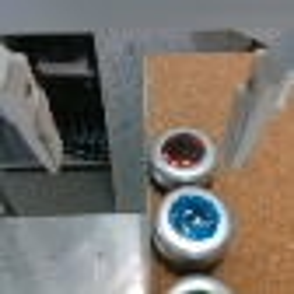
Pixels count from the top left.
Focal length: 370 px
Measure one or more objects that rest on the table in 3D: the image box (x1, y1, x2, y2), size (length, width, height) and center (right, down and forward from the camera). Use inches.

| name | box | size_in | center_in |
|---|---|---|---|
| silver tin with blue glitter | [150, 186, 231, 270] | [2.6, 2.4, 1.7] | [1.5, 2.9, 12.6] |
| silver tin with blue glitter | [150, 126, 217, 189] | [2.6, 2.5, 1.6] | [1.4, 0.7, 14.6] |

